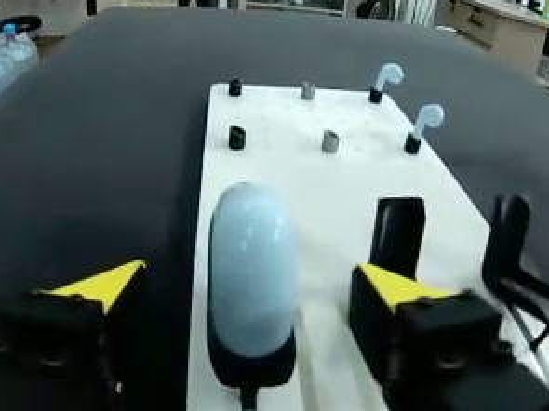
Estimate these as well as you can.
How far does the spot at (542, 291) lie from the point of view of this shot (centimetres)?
13.5 centimetres
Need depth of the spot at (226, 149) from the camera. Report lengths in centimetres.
24.0 centimetres
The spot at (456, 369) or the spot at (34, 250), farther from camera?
the spot at (34, 250)
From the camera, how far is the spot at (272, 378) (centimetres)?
10.6 centimetres
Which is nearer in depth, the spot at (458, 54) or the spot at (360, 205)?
the spot at (360, 205)
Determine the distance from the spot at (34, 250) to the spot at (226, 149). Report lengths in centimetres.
12.9 centimetres
